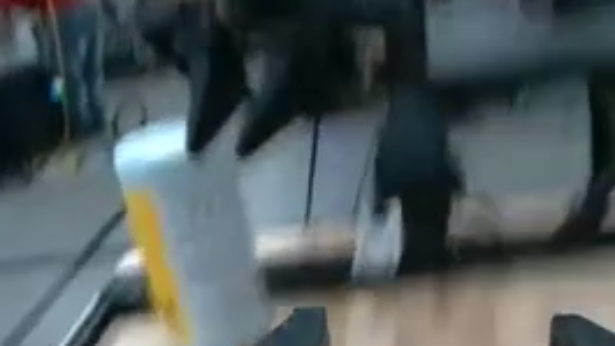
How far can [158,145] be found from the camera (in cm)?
67.8

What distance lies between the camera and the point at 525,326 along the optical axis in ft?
2.02

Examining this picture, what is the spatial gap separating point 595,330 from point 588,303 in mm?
573

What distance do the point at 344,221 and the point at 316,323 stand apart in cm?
76.7

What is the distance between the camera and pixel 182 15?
0.46 meters

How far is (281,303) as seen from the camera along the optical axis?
2.412 ft

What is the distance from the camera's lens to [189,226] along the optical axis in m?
0.68

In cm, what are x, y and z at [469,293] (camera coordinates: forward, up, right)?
(67.9, -11.1, 15.0)

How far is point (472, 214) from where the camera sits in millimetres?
818

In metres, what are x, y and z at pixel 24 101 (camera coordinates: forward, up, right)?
(4.015, 0.363, -1.445)

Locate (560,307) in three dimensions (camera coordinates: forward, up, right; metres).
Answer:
(0.624, -0.116, 0.217)

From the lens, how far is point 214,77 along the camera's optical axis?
0.45 metres

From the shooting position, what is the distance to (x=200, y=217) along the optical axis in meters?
0.68

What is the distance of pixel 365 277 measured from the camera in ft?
2.45
